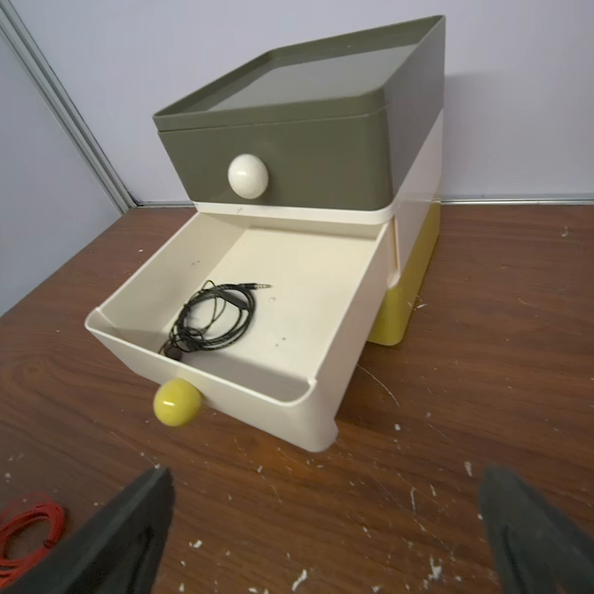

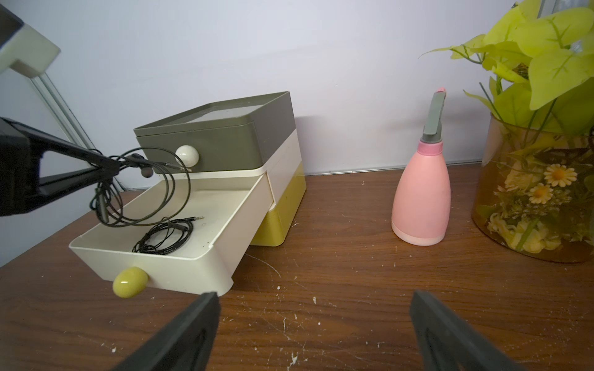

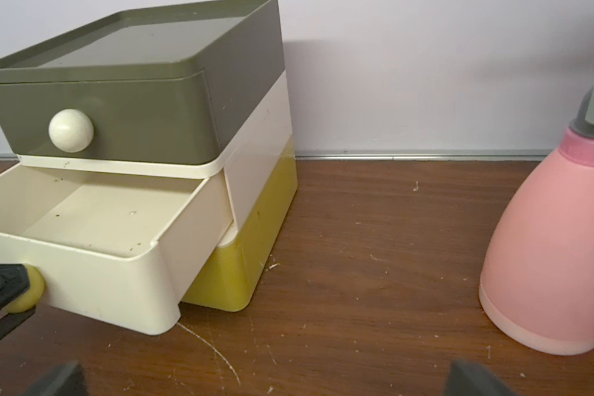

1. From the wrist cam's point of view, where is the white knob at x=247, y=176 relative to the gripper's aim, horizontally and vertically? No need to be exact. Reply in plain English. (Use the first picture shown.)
I'd say 2 in to the left and 2 in up.
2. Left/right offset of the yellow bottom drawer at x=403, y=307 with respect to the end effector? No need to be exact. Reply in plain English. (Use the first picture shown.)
My estimate is 3 in to the right.
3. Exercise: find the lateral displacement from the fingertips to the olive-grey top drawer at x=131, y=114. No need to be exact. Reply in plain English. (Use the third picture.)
It's 3 in to the left.
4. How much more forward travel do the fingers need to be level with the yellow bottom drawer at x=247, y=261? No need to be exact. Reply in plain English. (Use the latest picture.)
8 in.
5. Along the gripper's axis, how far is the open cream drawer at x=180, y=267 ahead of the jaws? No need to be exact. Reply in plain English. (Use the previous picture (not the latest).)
Around 4 in forward.
